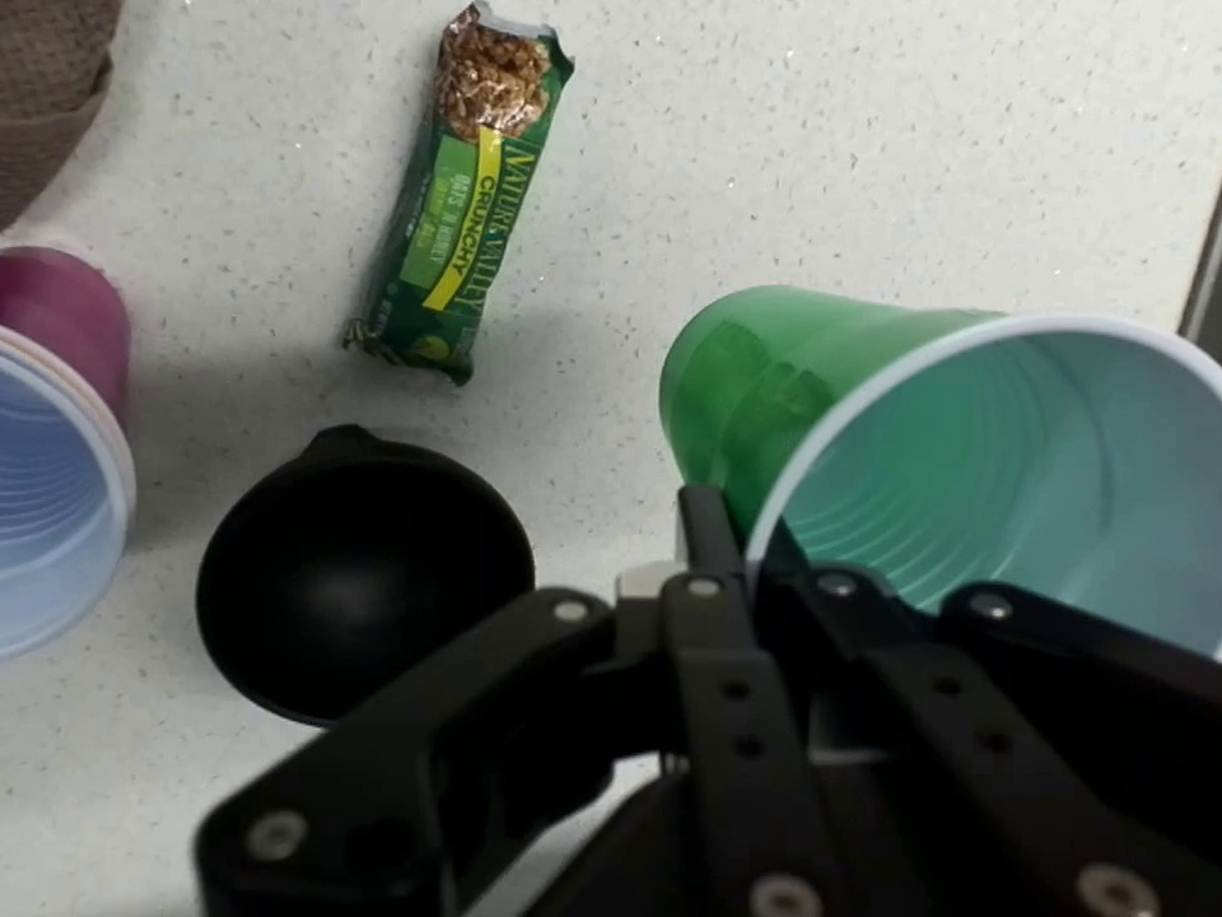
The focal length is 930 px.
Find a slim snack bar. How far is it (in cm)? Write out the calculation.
Location: (461, 203)
Endpoints: (406, 171), (519, 210)
Span in pixels = √((519 − 406)² + (210 − 171)²) = 120 px
Real span ≈ 4.2 cm
Depth = focal length × real span / span in pixels = 930 × 4.2 / 120 = 32.5 cm
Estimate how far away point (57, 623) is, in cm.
24.6
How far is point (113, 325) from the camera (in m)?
0.310
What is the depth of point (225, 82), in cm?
31.3
